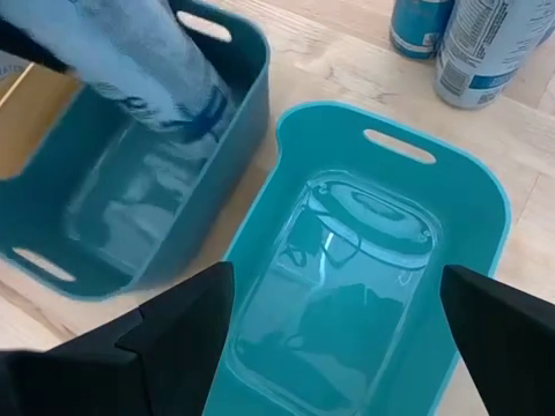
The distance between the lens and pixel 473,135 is 281 millimeters.
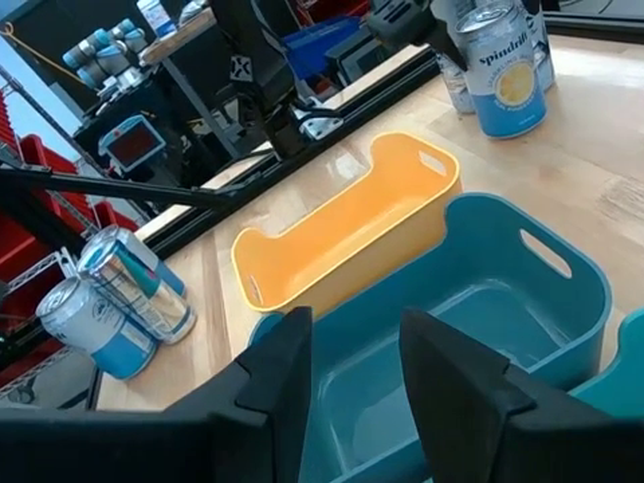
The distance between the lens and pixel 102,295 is 453 millimeters.
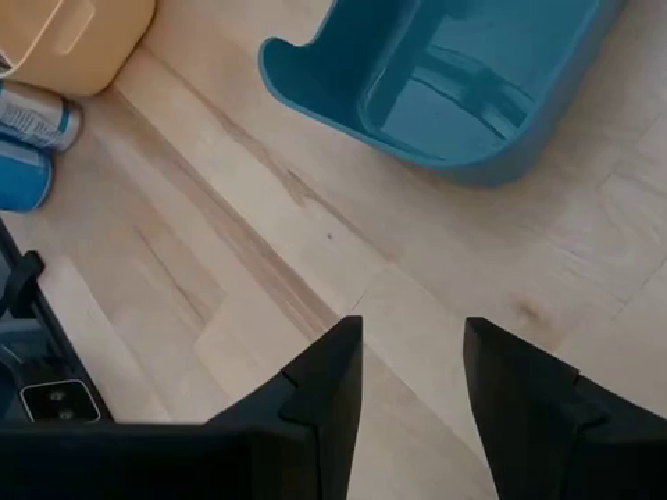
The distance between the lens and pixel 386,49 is 281 millimeters.
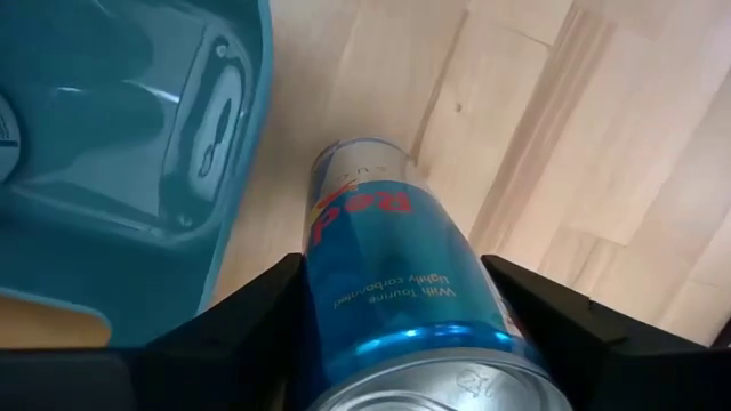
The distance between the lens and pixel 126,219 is 181 millimeters.
